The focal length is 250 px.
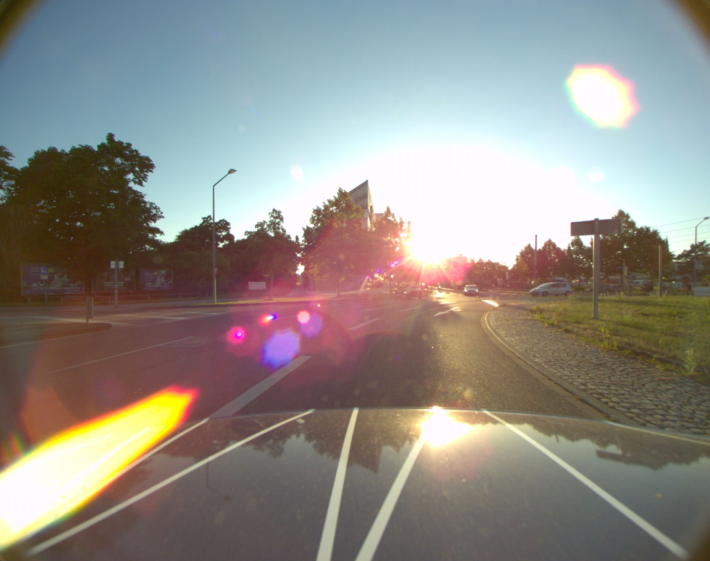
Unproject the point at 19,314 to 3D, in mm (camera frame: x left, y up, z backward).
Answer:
(20148, -1882, -14918)

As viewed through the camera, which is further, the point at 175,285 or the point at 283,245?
the point at 175,285

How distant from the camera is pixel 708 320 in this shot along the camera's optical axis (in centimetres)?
756

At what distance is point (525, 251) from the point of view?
250 feet

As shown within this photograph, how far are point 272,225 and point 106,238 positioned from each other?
1339 cm

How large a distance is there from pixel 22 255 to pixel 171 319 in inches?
720

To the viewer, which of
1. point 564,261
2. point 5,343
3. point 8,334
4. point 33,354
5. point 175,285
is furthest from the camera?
point 564,261

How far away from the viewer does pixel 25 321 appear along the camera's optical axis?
11935 mm

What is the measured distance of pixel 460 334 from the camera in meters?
7.68

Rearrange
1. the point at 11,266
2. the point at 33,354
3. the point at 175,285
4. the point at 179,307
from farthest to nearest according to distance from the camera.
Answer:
the point at 175,285 → the point at 11,266 → the point at 179,307 → the point at 33,354

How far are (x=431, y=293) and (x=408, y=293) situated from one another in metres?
16.4

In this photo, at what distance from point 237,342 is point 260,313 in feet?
24.6

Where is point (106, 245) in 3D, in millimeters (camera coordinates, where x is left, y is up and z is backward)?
(20628, 3107, -20601)

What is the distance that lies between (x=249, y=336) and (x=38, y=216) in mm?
28009

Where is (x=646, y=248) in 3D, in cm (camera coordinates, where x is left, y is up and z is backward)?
(-4918, 587, -4221)

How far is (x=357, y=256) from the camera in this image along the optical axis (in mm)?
28339

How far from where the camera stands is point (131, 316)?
13946mm

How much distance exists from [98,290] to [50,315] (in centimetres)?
1187

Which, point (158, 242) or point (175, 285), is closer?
point (175, 285)

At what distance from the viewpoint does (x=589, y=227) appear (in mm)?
7888

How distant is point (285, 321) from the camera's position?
11.3 meters

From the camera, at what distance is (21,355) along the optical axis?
6333 mm

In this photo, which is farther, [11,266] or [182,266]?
[182,266]
